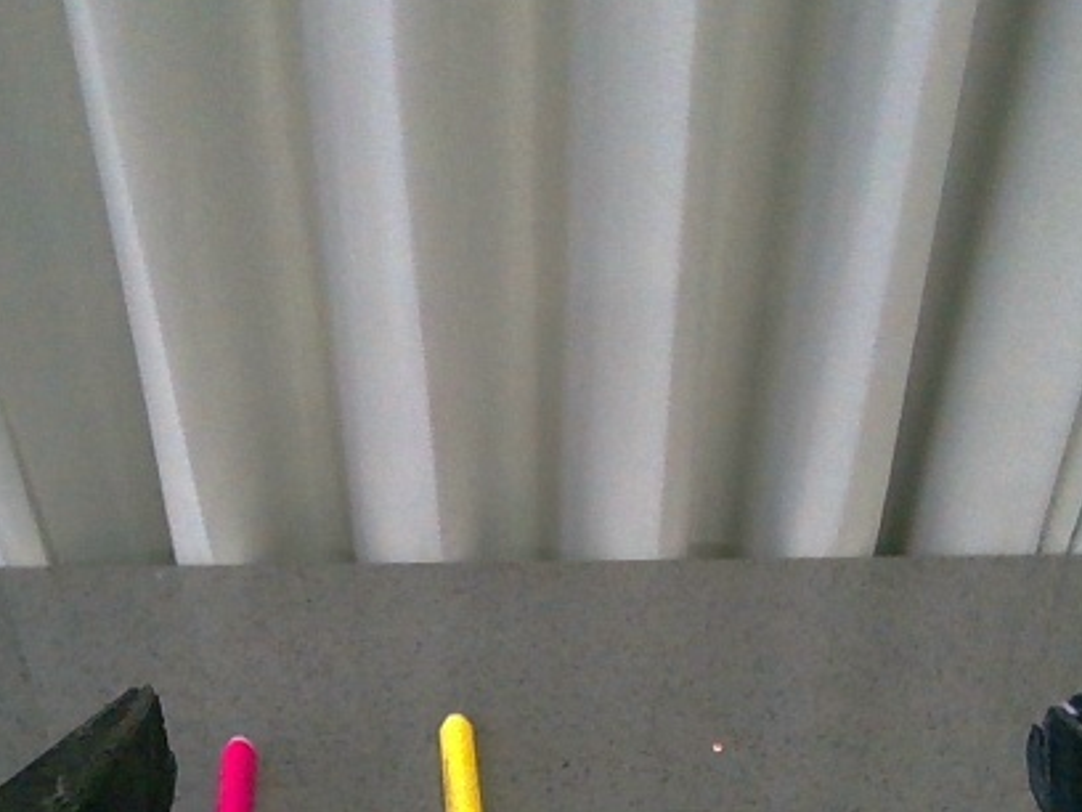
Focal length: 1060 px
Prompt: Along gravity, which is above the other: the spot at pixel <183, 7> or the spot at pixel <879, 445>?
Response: The spot at pixel <183, 7> is higher.

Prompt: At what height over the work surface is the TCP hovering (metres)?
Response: The drop is 0.29m.

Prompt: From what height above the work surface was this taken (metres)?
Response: It's 0.36m up.

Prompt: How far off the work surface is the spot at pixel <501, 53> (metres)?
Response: It's 0.30m up.

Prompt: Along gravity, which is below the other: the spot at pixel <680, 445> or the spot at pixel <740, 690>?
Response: The spot at pixel <740, 690> is lower.

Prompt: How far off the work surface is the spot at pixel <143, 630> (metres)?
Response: Its height is 0.00m.

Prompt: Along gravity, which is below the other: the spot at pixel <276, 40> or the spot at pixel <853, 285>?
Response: It's the spot at pixel <853, 285>.

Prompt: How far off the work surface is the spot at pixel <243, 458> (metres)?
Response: Its height is 0.06m.

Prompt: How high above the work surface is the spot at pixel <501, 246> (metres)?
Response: Its height is 0.19m.

